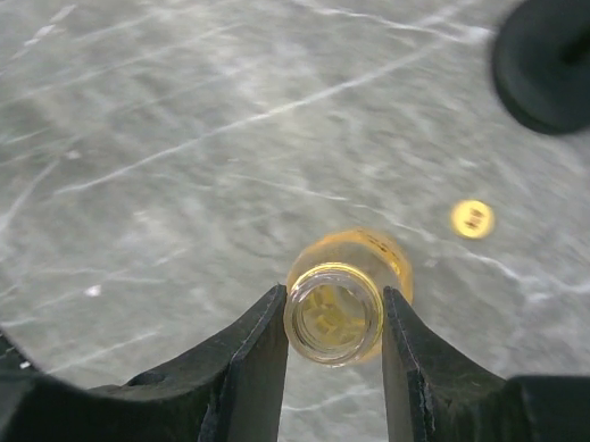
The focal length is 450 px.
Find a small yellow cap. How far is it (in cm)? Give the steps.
Position in the image: (472, 217)
Edge pixels: (450, 219), (495, 219)
Size in the image = 495 - 450 = 45 px
Real size: about 3.6 cm
Depth = focal length * real size / size in the image = 450 * 3.6 / 45 = 36.0 cm
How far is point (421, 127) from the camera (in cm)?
35.3
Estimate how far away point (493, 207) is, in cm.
35.6
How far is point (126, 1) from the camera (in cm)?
34.4
